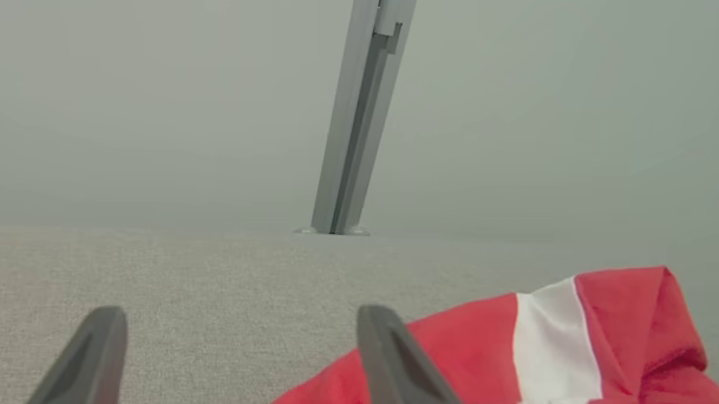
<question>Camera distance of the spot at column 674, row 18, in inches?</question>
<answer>31.3</answer>
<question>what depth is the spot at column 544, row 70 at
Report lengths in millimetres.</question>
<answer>770</answer>
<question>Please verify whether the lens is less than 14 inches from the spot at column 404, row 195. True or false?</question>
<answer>false</answer>
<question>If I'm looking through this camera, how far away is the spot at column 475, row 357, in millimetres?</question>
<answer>259</answer>
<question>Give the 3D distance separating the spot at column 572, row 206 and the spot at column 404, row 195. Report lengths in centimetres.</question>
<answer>24.9</answer>
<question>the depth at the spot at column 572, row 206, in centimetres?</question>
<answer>86.7</answer>
